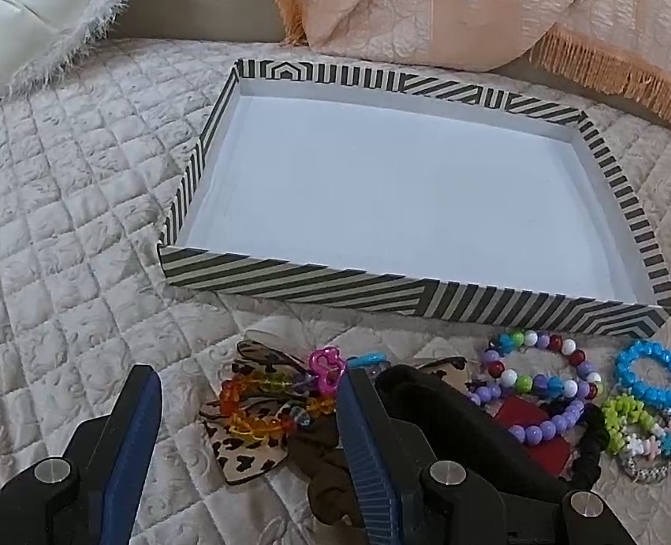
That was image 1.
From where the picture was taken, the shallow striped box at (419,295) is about 10 inches away.
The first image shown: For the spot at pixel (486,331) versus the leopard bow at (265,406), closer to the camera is the leopard bow at (265,406).
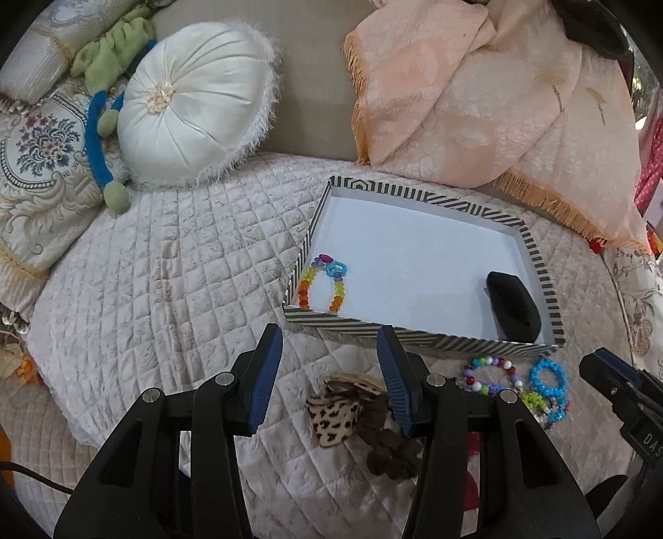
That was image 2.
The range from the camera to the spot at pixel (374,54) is 13 inches.
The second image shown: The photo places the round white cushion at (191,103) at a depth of 13 inches.
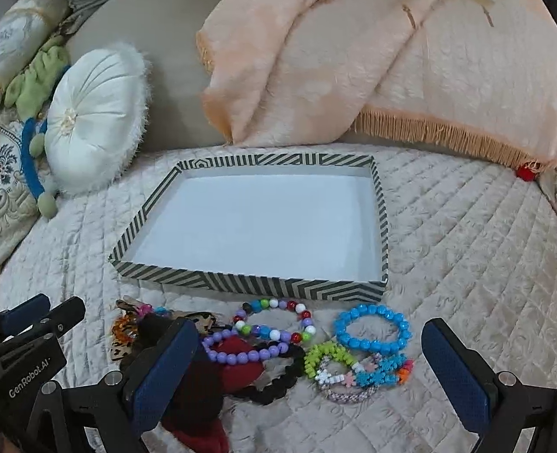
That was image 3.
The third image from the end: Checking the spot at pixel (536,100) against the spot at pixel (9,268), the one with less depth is the spot at pixel (9,268).
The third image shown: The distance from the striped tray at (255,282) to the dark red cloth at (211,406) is 5 inches.
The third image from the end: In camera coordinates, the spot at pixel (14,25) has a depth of 14 inches.
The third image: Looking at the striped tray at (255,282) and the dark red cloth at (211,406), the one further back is the striped tray.
